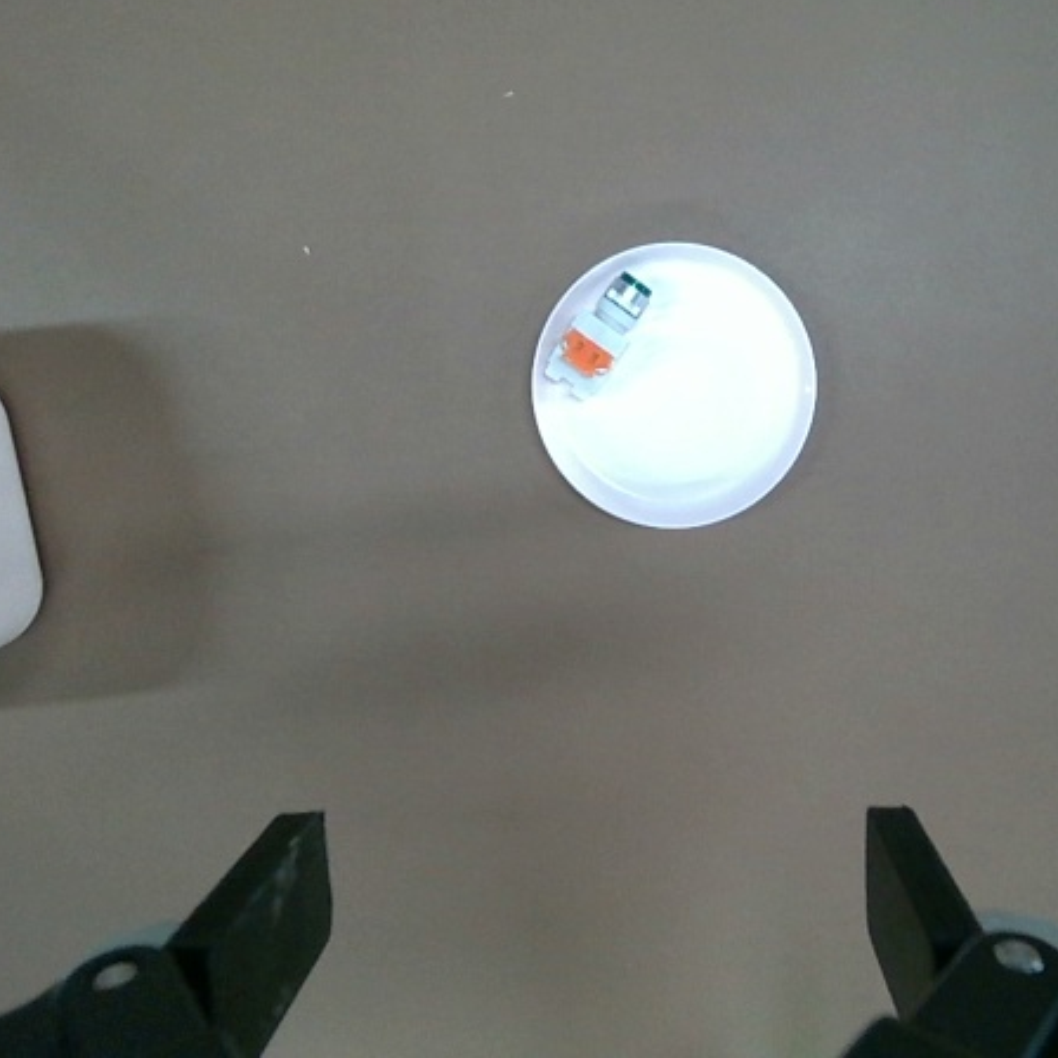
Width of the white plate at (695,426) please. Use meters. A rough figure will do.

0.18 m

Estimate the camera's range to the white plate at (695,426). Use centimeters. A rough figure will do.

61 cm

